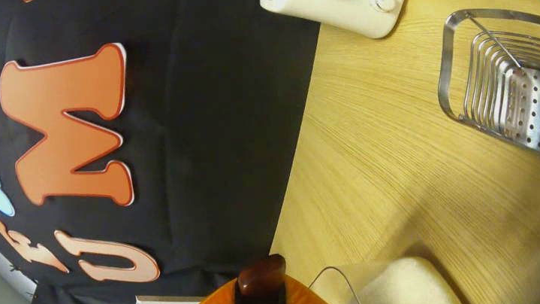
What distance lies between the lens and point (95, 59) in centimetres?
31.0

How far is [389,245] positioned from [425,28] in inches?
12.23

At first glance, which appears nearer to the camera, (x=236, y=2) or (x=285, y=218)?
(x=236, y=2)

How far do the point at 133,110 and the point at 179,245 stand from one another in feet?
1.332

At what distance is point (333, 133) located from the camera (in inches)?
16.69

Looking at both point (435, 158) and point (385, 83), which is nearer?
point (435, 158)

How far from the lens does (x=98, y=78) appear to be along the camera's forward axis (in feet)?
1.076

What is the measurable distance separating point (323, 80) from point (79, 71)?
46.7 cm

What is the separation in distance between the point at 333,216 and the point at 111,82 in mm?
480

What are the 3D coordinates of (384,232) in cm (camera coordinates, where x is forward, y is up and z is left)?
(27.3, -11.6, -15.2)

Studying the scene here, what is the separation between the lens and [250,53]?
426 mm

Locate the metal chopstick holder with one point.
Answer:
[525,93]

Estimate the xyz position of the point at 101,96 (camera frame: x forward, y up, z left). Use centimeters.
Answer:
(34.4, 12.1, 29.9)

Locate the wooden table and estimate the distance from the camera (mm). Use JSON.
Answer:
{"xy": [390, 153], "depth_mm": 285}

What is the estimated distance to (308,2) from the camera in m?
0.224

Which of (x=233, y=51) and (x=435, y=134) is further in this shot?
(x=233, y=51)

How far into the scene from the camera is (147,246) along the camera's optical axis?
525 mm

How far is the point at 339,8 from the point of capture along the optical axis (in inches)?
9.07

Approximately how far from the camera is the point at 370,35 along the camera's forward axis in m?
0.278
